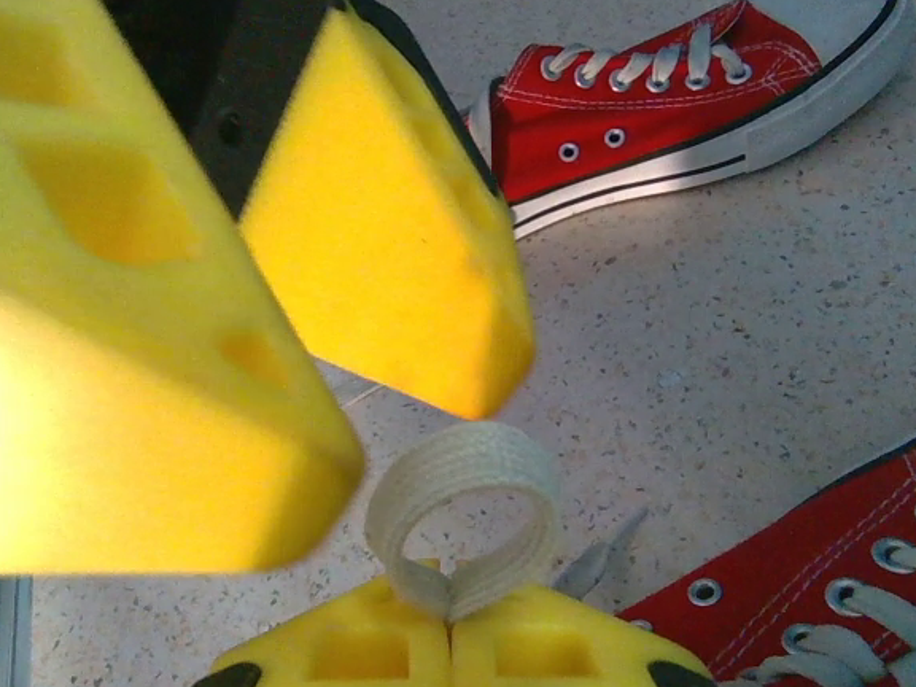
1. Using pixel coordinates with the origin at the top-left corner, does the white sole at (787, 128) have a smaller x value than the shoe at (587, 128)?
no
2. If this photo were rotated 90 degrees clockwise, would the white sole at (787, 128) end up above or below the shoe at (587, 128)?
below
